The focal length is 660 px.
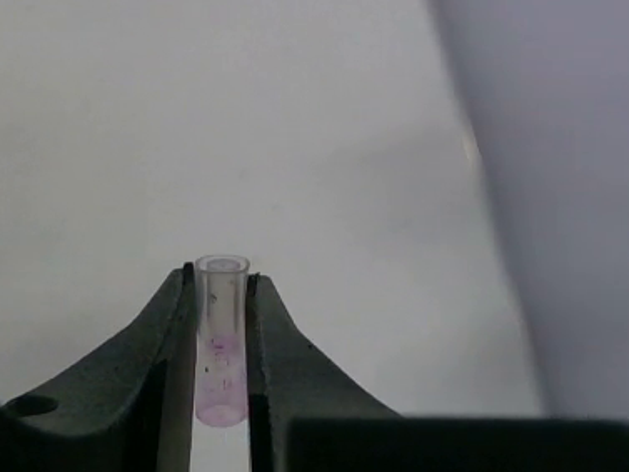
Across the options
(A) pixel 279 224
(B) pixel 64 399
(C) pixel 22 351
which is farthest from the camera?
(A) pixel 279 224

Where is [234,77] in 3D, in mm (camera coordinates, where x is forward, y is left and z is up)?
(465, 58, 114)

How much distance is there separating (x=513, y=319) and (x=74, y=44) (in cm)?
47.6

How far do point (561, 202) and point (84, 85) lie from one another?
489mm

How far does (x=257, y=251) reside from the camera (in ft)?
1.495

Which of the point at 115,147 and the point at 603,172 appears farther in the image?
the point at 603,172

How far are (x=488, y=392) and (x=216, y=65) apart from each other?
37.7 centimetres

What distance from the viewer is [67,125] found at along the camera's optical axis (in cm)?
37.3

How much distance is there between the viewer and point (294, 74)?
50.6 cm

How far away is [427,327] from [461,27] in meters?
0.339

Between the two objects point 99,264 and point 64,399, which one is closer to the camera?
point 64,399

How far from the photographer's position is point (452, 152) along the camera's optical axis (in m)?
0.632

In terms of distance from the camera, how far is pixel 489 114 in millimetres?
710

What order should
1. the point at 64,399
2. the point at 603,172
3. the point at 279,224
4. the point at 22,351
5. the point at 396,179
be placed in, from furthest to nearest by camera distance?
the point at 603,172
the point at 396,179
the point at 279,224
the point at 22,351
the point at 64,399

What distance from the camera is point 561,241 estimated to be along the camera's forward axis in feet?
2.254

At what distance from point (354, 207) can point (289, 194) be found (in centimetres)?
6.8

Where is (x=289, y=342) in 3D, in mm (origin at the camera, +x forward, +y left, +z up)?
(102, 4, -16)

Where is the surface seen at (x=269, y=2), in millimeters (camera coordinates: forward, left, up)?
(499, 35, 182)

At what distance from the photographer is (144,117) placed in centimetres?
40.9

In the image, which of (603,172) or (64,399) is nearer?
(64,399)

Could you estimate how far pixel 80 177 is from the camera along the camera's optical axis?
0.374 metres

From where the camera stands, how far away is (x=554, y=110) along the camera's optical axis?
2.175 ft

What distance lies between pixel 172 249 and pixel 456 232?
302 millimetres
